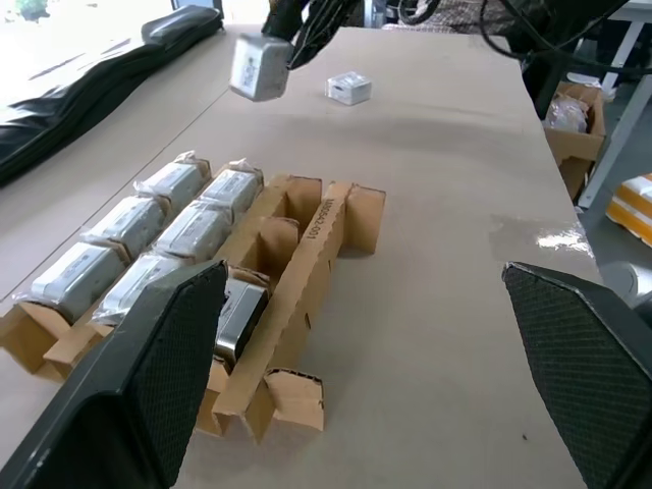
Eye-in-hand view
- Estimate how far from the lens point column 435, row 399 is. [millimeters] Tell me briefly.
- The camera sees point column 435, row 399 at a depth of 199 mm.
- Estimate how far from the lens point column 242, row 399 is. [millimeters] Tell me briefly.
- The camera sees point column 242, row 399 at a depth of 164 mm.
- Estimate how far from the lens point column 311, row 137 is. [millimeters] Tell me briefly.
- The camera sees point column 311, row 137 at a depth of 407 mm.
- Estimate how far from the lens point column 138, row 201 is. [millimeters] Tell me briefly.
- The camera sees point column 138, row 201 at a depth of 260 mm.
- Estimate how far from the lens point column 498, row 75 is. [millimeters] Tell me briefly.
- The camera sees point column 498, row 75 at a depth of 536 mm.
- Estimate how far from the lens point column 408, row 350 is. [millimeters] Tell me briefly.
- The camera sees point column 408, row 350 at a depth of 221 mm.
